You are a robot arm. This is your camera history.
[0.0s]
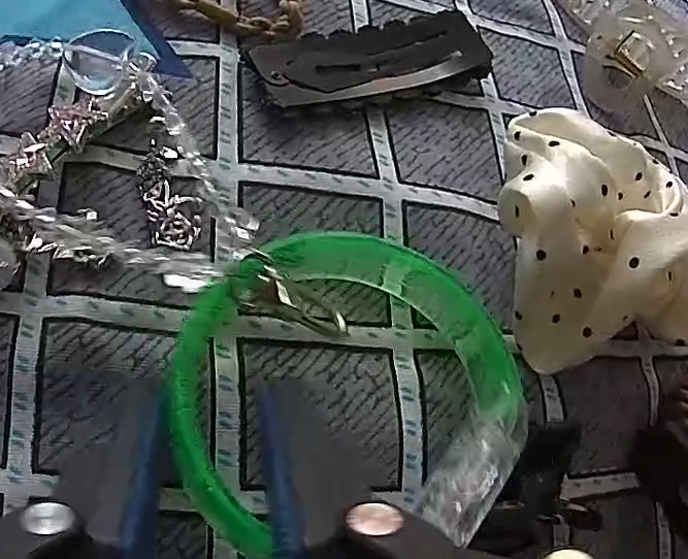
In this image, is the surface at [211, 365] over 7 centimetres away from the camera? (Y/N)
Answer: Y.
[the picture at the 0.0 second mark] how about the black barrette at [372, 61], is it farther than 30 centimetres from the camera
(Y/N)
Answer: N.
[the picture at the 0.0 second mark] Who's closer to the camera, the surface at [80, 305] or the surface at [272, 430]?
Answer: The surface at [272, 430].
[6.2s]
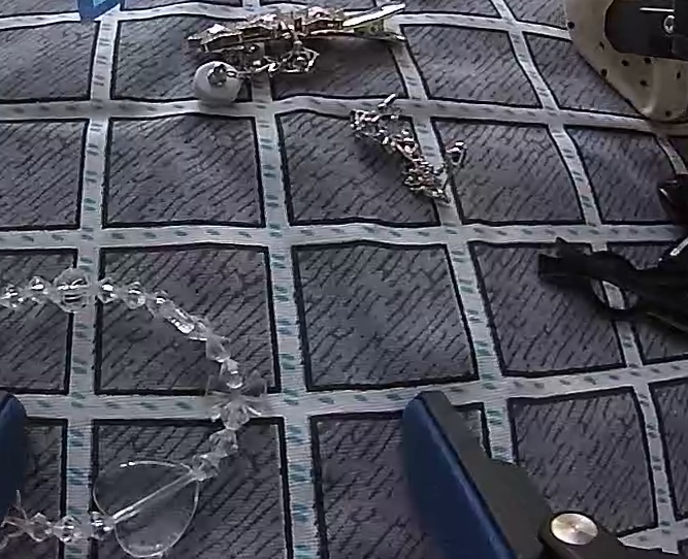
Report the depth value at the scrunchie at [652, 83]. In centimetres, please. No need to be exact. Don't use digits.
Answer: Eighteen centimetres.
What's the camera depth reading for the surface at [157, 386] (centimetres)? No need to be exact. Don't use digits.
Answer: Twelve centimetres.
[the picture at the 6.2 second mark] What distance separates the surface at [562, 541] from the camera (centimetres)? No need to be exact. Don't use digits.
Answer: Eight centimetres.
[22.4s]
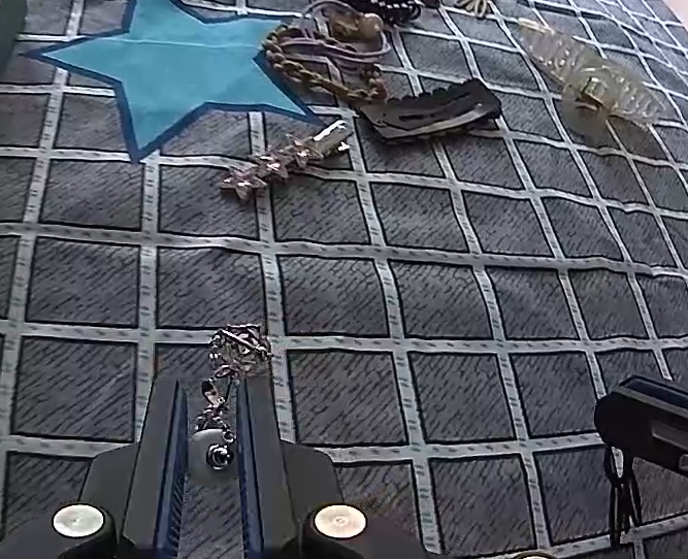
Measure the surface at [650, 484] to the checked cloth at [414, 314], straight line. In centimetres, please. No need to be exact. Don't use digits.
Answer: Twelve centimetres.
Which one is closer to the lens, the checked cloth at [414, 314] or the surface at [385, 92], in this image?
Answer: The checked cloth at [414, 314].
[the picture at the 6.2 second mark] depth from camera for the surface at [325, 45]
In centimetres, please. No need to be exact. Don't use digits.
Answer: Eighteen centimetres.
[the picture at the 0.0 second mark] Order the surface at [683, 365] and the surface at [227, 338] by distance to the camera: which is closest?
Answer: The surface at [227, 338].
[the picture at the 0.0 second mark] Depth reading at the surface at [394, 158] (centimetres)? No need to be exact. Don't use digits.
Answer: Seventeen centimetres.
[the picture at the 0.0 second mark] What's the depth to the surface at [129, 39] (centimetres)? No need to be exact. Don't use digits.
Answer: Sixteen centimetres.
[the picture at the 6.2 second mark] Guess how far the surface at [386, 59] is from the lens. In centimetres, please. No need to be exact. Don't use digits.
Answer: Eighteen centimetres.
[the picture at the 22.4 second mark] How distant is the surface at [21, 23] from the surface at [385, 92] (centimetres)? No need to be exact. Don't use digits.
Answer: Eighteen centimetres.
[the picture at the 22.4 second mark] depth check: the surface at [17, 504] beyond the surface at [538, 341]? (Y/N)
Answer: N.
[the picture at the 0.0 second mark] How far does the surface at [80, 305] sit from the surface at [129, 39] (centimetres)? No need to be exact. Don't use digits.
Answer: Eight centimetres.
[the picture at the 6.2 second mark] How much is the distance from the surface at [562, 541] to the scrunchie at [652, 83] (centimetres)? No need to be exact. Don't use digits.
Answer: Fifteen centimetres.
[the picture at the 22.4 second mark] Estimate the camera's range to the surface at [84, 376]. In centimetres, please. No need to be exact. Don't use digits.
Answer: Eighteen centimetres.
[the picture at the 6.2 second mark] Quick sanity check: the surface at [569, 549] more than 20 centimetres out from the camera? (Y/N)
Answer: N.
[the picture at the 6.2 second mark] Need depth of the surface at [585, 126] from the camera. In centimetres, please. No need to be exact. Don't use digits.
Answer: Eighteen centimetres.
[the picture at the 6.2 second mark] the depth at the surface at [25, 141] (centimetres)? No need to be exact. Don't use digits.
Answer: Fourteen centimetres.
